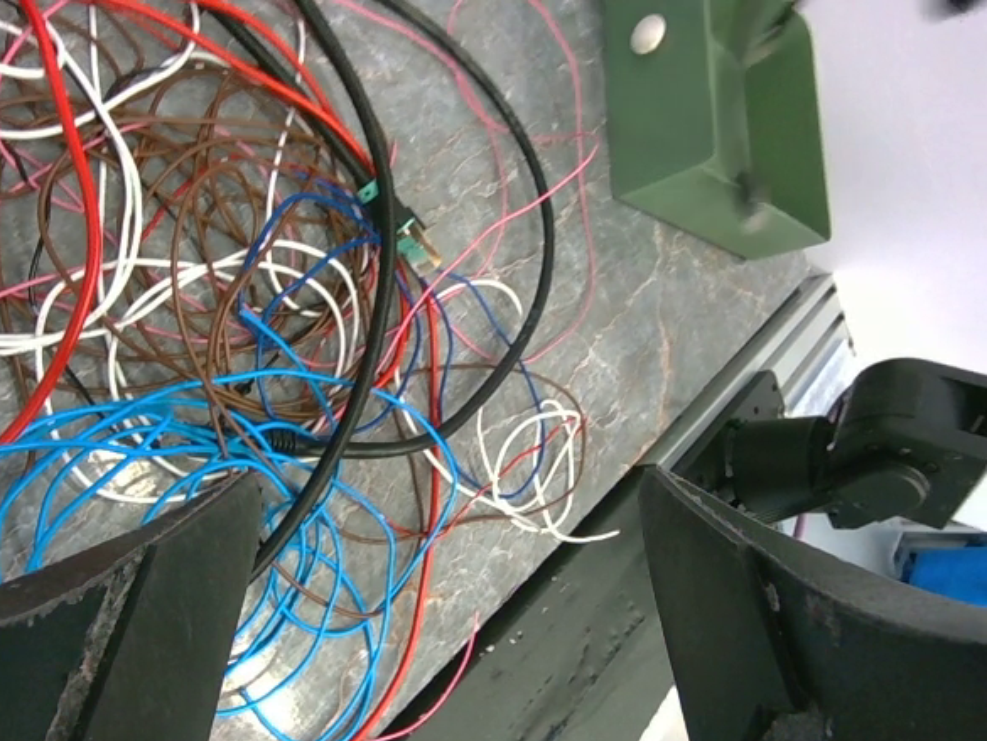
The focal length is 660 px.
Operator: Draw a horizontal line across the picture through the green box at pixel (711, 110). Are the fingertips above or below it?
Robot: below
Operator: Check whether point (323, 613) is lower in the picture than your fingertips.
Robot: yes
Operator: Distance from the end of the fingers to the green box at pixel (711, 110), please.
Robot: 30 centimetres
